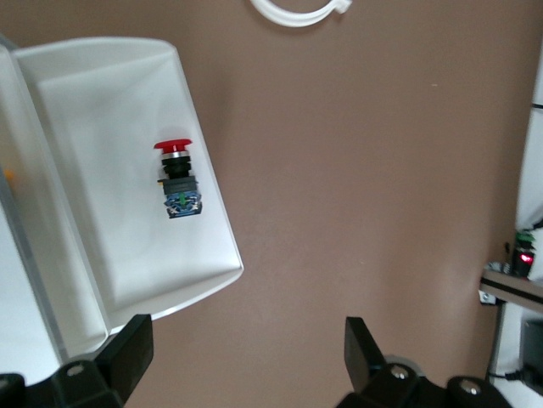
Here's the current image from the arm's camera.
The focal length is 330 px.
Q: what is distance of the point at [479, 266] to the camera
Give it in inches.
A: 22.9 inches.
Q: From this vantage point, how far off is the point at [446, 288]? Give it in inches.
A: 22.6 inches.
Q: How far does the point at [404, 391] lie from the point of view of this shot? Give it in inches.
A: 3.8 inches.
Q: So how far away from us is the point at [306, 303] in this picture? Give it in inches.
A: 21.2 inches.
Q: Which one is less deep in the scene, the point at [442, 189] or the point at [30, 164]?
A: The point at [30, 164].
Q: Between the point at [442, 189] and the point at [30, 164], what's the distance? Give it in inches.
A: 22.8 inches.
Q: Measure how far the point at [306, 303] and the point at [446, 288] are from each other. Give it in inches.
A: 10.0 inches.
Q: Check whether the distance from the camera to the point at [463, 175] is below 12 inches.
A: No.
